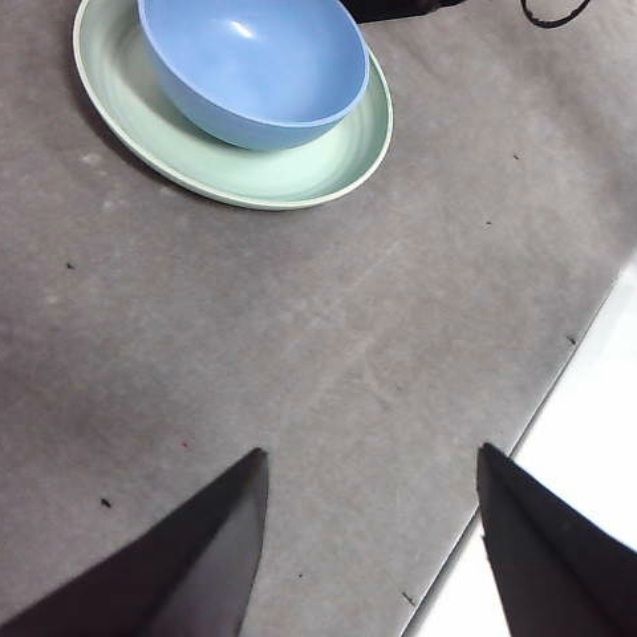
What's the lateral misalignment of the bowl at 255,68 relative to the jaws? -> Left by 8.3 centimetres.
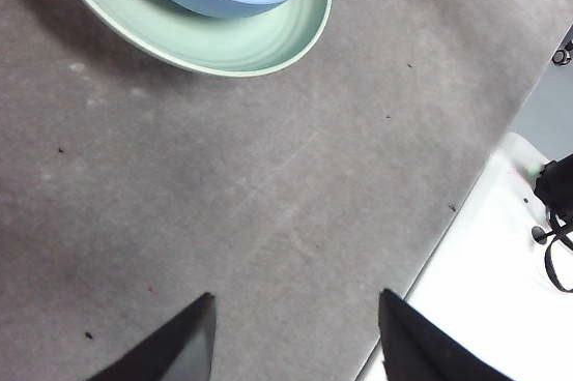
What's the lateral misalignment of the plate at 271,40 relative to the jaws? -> Left by 2.3 centimetres.
